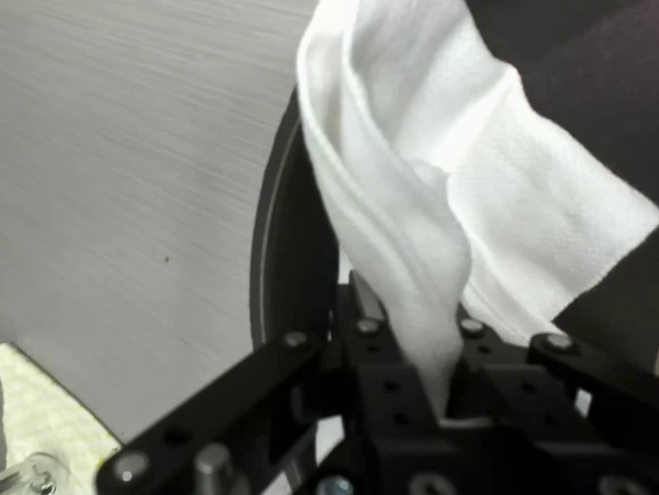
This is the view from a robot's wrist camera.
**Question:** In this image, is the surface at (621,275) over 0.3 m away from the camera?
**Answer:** No

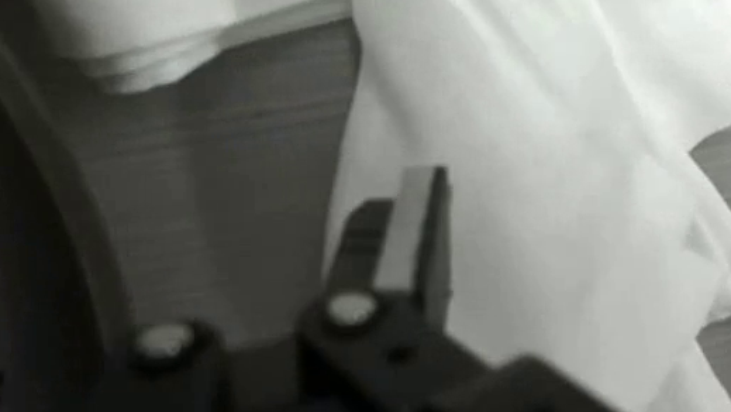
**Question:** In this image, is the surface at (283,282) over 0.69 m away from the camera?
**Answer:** No

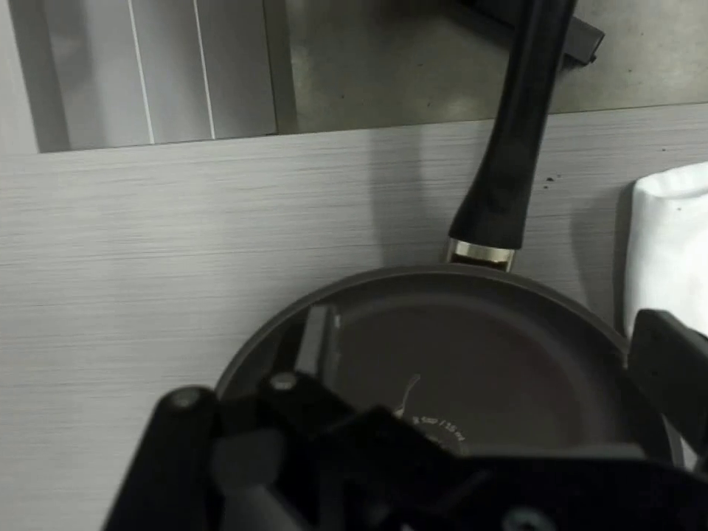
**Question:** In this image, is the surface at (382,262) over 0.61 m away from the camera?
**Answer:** No

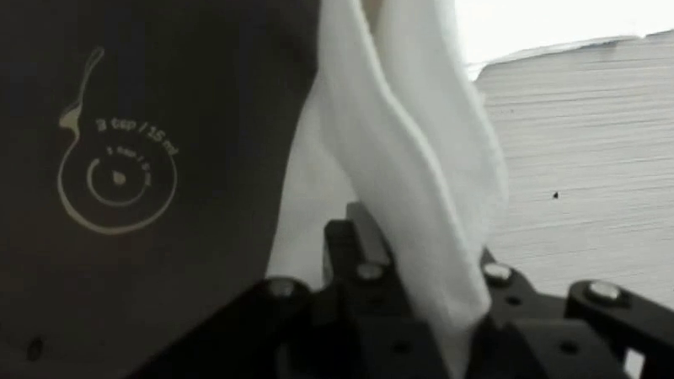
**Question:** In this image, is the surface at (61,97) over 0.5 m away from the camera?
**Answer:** No

